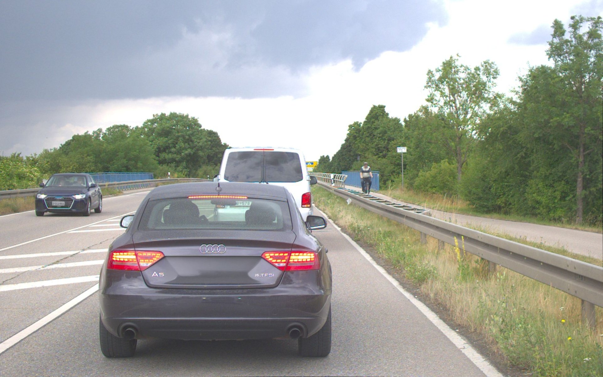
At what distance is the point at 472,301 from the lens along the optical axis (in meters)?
11.1

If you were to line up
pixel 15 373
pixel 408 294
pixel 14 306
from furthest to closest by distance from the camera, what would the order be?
pixel 408 294 → pixel 14 306 → pixel 15 373

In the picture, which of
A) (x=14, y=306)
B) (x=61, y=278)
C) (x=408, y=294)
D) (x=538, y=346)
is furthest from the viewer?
(x=61, y=278)

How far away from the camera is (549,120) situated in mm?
30233

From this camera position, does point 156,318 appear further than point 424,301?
No

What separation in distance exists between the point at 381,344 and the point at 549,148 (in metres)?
24.3

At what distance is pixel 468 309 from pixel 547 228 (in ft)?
59.5

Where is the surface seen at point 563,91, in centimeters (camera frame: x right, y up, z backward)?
(719, 252, -2933)

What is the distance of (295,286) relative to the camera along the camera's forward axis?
7717 mm

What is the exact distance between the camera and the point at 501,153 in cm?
3682

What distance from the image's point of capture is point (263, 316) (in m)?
7.57

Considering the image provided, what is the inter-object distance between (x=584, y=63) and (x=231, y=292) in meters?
24.1

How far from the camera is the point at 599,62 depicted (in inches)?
1158

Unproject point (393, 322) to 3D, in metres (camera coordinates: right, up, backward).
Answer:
(0.94, -1.36, -10.72)

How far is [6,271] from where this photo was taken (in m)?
15.8

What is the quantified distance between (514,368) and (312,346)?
1553 mm

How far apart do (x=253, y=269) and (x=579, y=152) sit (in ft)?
86.4

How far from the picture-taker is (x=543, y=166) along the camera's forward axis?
113ft

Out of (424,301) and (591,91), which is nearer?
(424,301)

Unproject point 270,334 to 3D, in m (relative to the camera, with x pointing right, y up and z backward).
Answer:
(-0.21, -1.06, -7.66)

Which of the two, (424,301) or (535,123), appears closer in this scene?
(424,301)

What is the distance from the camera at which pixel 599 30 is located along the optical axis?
29979mm

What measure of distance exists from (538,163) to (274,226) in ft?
97.3
